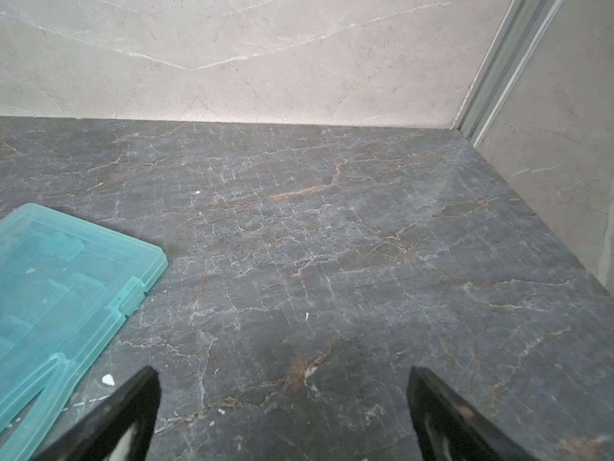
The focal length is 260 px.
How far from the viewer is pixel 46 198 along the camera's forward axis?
25.0 cm

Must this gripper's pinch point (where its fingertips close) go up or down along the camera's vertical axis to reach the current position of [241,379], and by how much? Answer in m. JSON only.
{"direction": "down", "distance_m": 0.039}

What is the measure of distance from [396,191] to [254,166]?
6.89 inches

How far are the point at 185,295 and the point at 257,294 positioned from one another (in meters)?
0.056

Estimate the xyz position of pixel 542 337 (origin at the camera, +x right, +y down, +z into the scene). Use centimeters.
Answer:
(17.9, 7.6, 21.0)

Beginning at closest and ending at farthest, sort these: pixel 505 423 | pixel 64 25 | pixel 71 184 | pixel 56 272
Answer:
pixel 505 423 < pixel 56 272 < pixel 71 184 < pixel 64 25

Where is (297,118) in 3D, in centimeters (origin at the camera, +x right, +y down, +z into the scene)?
(-1.7, -16.8, 41.6)

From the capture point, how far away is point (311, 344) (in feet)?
0.607

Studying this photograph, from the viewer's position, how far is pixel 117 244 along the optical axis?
22.0 centimetres

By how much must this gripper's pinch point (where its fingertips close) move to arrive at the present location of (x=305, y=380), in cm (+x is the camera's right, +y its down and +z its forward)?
(0.4, 4.1, 7.5)

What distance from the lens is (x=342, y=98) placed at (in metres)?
0.403

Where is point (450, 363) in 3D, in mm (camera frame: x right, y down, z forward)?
(100, 87, 188)

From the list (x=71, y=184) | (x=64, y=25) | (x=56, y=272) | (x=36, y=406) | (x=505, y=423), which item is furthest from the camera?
(x=64, y=25)

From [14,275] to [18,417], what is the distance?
111mm

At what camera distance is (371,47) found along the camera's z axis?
1.188 ft

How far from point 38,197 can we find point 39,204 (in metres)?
0.013

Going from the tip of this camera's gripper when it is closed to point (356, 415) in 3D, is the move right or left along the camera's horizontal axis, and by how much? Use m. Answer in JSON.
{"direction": "right", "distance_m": 0.036}

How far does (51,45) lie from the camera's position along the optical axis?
333 mm

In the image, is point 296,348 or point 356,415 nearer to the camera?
point 356,415

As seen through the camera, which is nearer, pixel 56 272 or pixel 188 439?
pixel 188 439

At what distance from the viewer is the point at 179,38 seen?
338mm

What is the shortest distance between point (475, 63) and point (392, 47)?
125 mm

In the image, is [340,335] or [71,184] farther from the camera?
[71,184]

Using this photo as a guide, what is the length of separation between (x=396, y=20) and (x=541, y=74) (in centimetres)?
19.4

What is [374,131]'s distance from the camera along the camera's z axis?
41.2 cm

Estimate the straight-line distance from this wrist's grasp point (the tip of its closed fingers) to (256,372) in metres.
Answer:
0.087

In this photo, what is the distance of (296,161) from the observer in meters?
0.338
